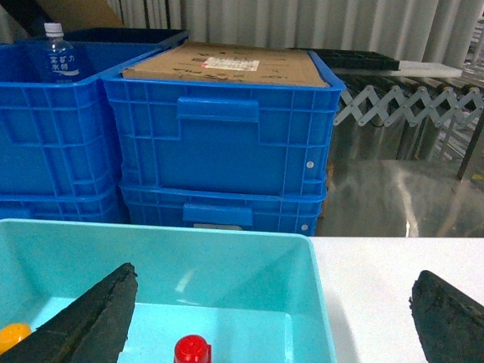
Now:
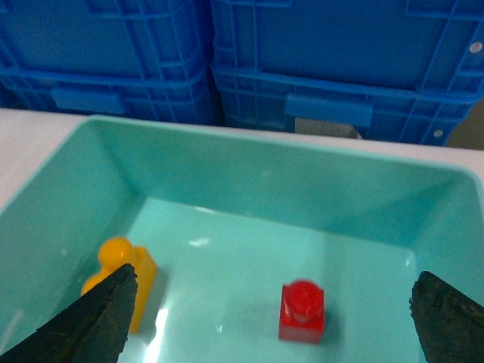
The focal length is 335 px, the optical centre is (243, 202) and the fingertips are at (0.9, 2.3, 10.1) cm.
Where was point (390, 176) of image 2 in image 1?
[254, 248]
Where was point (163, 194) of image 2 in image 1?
[67, 291]
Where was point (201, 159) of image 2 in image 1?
[104, 248]
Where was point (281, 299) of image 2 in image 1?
[173, 358]
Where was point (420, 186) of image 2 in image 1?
[275, 254]
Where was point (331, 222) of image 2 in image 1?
[220, 297]
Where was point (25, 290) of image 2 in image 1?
out of view
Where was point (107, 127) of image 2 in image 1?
[17, 227]
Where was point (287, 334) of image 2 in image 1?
out of view
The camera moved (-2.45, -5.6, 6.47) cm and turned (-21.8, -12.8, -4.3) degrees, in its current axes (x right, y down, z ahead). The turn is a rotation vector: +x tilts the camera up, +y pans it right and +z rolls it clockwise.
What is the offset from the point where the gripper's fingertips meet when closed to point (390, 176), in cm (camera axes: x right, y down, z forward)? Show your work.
In image 1: (254, 248)
Lens distortion: small
With the camera's turn undone = (254, 248) rotated by (21.8, 12.8, 4.3) degrees = (334, 121)
Shift in x = 334 - 390 = -56 px
Pixels from centre = 334 - 243 = 91 px
Depth = (focal length * move right - pixels from centre * move ahead) / shift = (335 * (-2.45) - 91 * 6.47) / (-56) = (-820.75 - 588.77) / (-56) = -1409.52 / (-56) = 25.2 cm
Right of the camera = (x - centre x) * depth / focal length = (390 - 243) * 25.2 / 335 = 11.1 cm
Down from the camera = (y - centre y) * depth / focal length = (176 - 202) * 25.2 / 335 = -2.0 cm
Offset = (right, down, depth) - fingertips = (11.1, -2.0, 25.2) - (0.9, 2.3, 10.1) = (10.2, -4.3, 15.1) cm
Is that point where the fingertips would close? no
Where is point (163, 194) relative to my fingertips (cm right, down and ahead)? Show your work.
In image 1: (67, 291)
Lens distortion: small
With the camera's turn undone = (67, 291) rotated by (21.8, 12.8, 4.3) degrees = (156, 150)
Shift in y = 150 - 194 = -44 px
Pixels from centre = 150 - 202 = -52 px
Depth = (focal length * move down - pixels from centre * move ahead) / shift = (335 * (-5.6) - (-52) * 6.47) / (-44) = (-1876 - (-336.44)) / (-44) = -1539.56 / (-44) = 35.0 cm
Right of the camera = (x - centre x) * depth / focal length = (163 - 243) * 35.0 / 335 = -8.4 cm
Down from the camera = (y - centre y) * depth / focal length = (194 - 202) * 35.0 / 335 = -0.8 cm
Offset = (right, down, depth) - fingertips = (-8.4, -0.8, 35.0) - (0.9, 2.3, 10.1) = (-9.3, -3.1, 24.9) cm
Is that point where the fingertips would close? no
